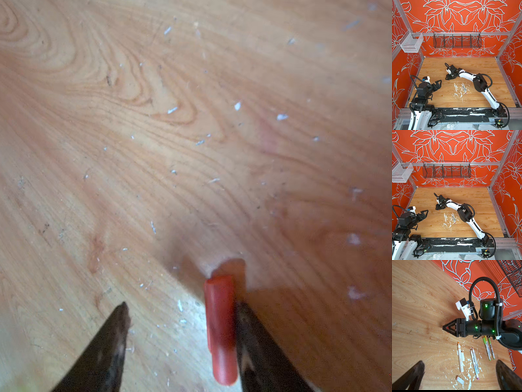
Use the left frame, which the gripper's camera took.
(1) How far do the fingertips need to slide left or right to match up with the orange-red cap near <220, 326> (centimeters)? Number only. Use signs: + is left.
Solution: -1.7
